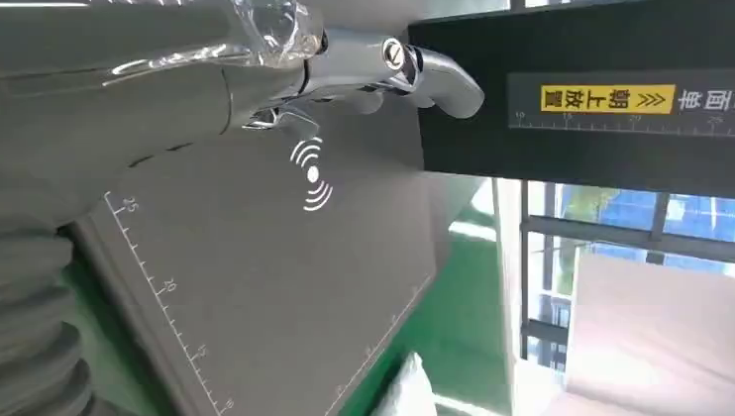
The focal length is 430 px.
The estimated depth of pixel <687, 134> from the camera is 28.4 centimetres.
Pixel <201, 236> appears at a camera distance of 24.2 centimetres.
Pixel <604, 174> sits 33.2 centimetres from the camera.
Between pixel <313, 241> and pixel <126, 323>, the one more in the foreground is pixel <126, 323>.
From the lens, pixel <225, 325> is about 25.9 centimetres away.
distance from pixel <264, 266> to pixel <126, 323> is roughly 8.8 centimetres
Measured point to point, pixel <201, 236> and pixel <313, 241> are 9.6 centimetres apart.
The picture puts pixel <264, 266> at a depth of 28.3 centimetres.
